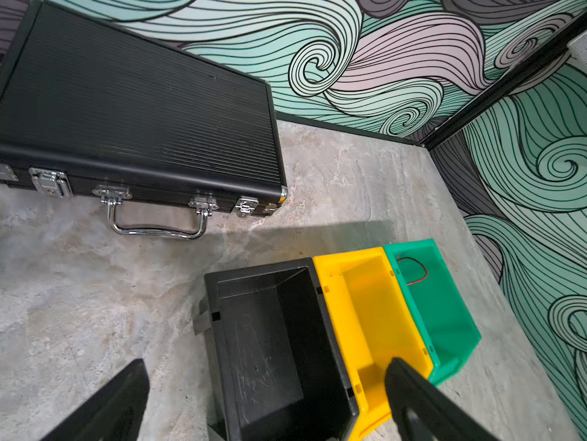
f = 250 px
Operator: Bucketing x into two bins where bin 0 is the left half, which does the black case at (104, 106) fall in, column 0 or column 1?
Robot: column 0
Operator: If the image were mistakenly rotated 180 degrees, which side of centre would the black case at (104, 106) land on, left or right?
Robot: right
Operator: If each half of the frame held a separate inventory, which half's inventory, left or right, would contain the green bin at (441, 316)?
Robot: right
